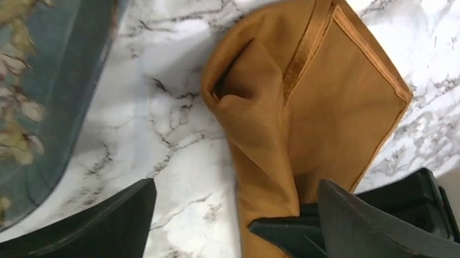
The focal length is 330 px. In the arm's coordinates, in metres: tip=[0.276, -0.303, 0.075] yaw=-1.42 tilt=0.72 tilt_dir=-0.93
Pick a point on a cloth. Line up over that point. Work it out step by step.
Cloth: at (261, 181)
Where the gripper would land: (175, 135)
Offset right in the picture ≈ 0.043 m
Offset up in the picture ≈ -0.039 m
Picture right, in the arm's axes = (cos(yaw), sin(yaw)) = (cos(-1.42), sin(-1.42)) = (0.150, -0.989)
Picture up, in the arm's axes = (-sin(yaw), cos(yaw)) = (0.989, 0.150)
Move = offset right × picture right + offset up × picture up = 0.043 × (0.150, -0.989) + (-0.039) × (0.989, 0.150) = (-0.032, -0.048) m
Target = tip + move = (0.276, -0.303) + (-0.032, -0.048) = (0.244, -0.351) m
Length of the move = √((-0.032)² + (-0.048)²) = 0.058 m
Lined up before the move (within 0.02 m)? 0.058 ≥ 0.02, so no
